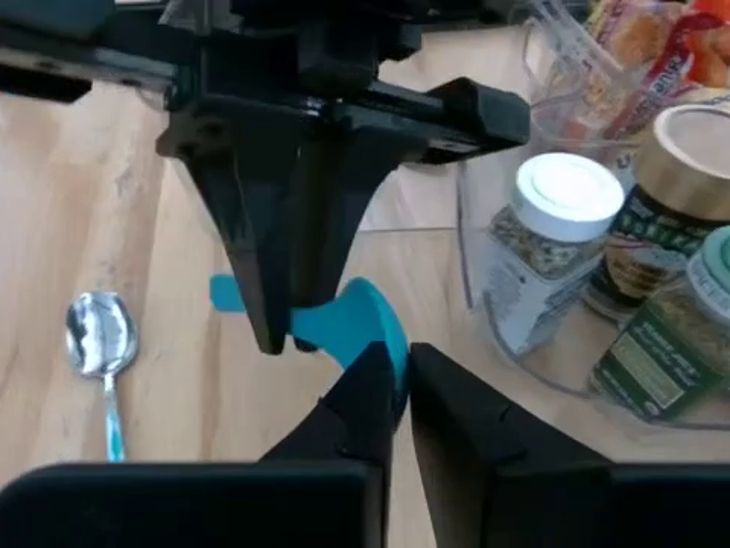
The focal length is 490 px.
point (449, 452) or point (149, 317) farther away	Point (149, 317)
depth to point (628, 331)	23.2 cm
estimated depth of point (551, 125)	37.6 cm
point (241, 226) z-depth	15.6 cm
